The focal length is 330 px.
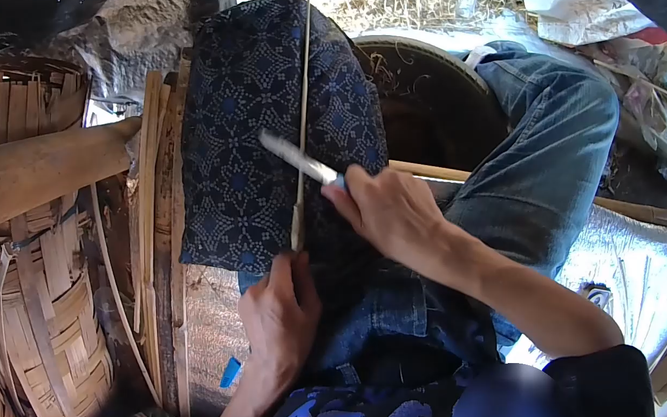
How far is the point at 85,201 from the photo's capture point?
507 mm

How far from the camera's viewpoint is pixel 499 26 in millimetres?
868

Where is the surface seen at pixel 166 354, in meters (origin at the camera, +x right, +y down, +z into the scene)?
(-0.335, 0.321, 0.586)

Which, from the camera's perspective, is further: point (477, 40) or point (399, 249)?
point (477, 40)

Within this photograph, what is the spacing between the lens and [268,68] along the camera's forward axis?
331 mm

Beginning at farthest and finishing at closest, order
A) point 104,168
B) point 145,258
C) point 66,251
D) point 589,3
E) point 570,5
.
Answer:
point 570,5 > point 589,3 > point 145,258 > point 66,251 > point 104,168

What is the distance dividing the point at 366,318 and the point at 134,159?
15.63 inches

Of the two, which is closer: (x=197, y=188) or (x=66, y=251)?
(x=197, y=188)

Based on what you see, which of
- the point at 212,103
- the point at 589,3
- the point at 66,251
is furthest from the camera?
the point at 589,3

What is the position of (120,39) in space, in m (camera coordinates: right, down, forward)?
(-0.468, -0.365, 0.549)

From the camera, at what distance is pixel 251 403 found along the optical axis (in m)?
0.292

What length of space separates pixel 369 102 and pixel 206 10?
13.44 inches

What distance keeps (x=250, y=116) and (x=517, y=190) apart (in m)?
0.333

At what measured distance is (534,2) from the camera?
2.414 ft

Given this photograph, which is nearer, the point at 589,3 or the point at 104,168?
the point at 104,168

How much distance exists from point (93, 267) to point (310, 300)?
56.1 cm

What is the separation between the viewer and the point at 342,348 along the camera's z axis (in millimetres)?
297

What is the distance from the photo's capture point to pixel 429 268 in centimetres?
29.7

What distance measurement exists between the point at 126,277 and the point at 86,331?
0.150 meters

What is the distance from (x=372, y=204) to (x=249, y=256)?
141 mm

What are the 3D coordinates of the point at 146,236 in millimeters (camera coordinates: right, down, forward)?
(-312, 56, 494)

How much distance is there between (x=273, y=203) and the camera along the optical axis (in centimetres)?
33.3

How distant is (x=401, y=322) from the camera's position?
0.281 m
